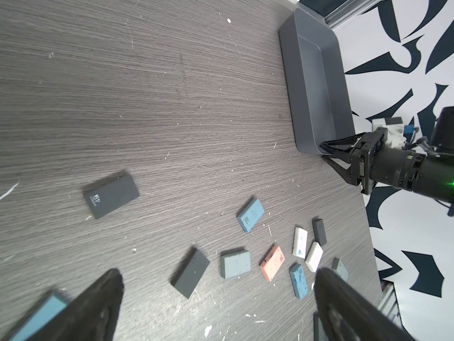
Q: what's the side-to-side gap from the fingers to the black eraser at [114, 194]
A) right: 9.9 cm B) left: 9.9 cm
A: B)
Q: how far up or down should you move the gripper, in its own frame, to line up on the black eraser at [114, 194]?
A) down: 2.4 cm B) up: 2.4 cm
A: A)
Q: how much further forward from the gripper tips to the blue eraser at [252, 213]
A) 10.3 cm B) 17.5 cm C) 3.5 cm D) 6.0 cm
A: B)
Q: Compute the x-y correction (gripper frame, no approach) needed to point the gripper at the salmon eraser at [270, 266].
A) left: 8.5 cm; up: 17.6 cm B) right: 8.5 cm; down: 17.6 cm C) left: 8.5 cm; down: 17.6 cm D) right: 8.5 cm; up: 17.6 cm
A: B)
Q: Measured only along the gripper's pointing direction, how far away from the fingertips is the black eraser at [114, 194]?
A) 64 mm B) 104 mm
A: B)
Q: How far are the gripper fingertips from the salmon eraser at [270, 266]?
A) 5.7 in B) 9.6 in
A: B)
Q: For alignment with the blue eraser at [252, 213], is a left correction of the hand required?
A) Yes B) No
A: B)
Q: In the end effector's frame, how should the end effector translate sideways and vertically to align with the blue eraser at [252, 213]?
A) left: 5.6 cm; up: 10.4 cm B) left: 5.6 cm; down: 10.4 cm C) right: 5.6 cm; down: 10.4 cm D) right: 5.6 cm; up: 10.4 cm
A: C)
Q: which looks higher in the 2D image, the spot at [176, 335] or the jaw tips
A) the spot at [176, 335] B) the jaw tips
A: B)
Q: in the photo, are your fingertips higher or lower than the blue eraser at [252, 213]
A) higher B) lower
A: B)
